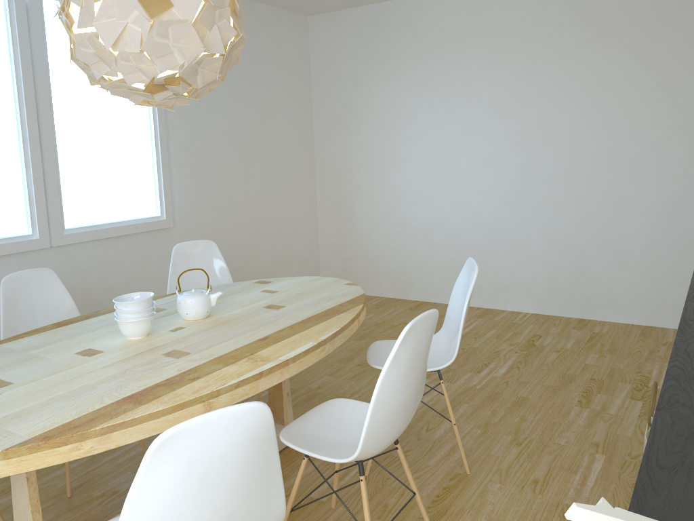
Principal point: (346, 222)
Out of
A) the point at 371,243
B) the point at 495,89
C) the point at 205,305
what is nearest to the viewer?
the point at 205,305

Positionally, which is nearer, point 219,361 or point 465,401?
point 219,361

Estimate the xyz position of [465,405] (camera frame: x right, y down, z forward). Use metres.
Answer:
(0.64, 1.00, 3.27)

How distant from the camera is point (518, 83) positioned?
15.8ft

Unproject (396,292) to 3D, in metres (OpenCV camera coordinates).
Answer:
(0.46, 0.65, 5.65)

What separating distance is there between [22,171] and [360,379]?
2359mm

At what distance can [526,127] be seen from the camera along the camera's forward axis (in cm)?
482

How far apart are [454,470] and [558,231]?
2683mm

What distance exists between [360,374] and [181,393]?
2164mm

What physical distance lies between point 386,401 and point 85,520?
1440mm

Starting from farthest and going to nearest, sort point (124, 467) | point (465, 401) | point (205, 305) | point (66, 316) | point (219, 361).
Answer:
point (465, 401)
point (66, 316)
point (124, 467)
point (205, 305)
point (219, 361)

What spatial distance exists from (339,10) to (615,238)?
3161 mm

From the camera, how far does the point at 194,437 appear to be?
46.1 inches

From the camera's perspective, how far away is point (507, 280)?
506cm

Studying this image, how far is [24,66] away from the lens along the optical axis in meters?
3.44

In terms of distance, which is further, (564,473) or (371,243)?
(371,243)

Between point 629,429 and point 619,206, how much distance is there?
6.81 ft

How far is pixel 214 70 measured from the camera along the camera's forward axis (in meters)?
2.10

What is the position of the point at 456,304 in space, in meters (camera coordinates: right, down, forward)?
(0.51, 0.38, 2.81)

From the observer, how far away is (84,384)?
1.83 meters

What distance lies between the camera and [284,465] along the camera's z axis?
8.91 ft

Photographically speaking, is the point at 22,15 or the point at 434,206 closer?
the point at 22,15

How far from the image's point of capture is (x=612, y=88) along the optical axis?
4.45 metres
